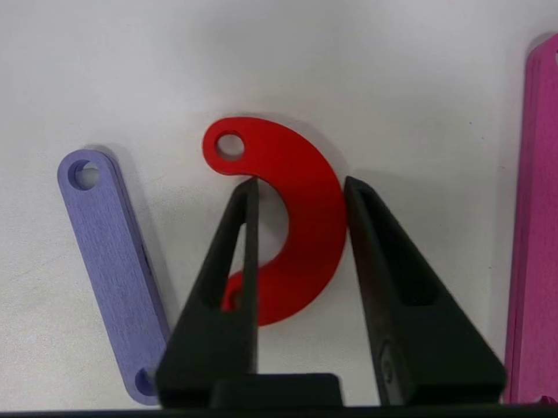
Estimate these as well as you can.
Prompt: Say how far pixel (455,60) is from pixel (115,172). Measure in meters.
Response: 0.121m

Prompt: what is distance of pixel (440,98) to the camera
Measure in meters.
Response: 0.126m

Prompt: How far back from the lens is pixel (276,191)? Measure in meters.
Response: 0.126m

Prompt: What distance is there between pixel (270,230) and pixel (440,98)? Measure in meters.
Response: 0.073m

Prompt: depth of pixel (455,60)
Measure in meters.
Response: 0.125m

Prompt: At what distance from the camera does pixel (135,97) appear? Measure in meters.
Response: 0.128m

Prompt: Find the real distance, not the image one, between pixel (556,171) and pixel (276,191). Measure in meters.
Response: 0.089m

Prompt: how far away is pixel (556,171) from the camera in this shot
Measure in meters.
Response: 0.118m

